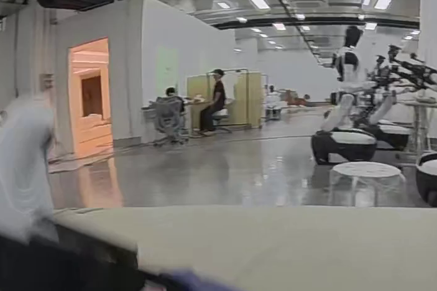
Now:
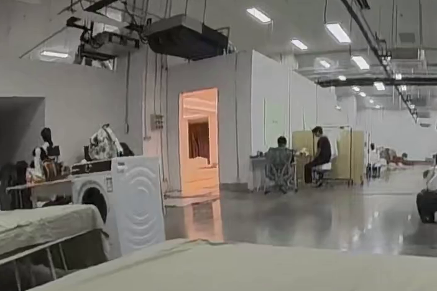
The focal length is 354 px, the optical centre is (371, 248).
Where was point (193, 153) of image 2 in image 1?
[87, 110]
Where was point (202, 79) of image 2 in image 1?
[92, 30]
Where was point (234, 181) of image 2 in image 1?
[127, 135]
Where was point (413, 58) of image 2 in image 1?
out of view
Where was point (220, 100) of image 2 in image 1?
[111, 51]
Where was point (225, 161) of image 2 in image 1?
[118, 116]
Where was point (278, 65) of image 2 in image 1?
[173, 9]
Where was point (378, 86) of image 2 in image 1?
[278, 26]
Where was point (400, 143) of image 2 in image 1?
[301, 84]
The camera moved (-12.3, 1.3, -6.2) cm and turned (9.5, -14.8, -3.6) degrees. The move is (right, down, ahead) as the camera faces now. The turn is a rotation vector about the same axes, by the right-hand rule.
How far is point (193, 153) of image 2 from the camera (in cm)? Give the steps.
In image 1: (87, 110)
Lens distortion: too large to triangulate
Estimated depth ≈ 744.5 cm
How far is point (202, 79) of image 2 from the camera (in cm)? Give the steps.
In image 1: (92, 30)
Lens distortion: too large to triangulate
Estimated depth ≈ 676.4 cm
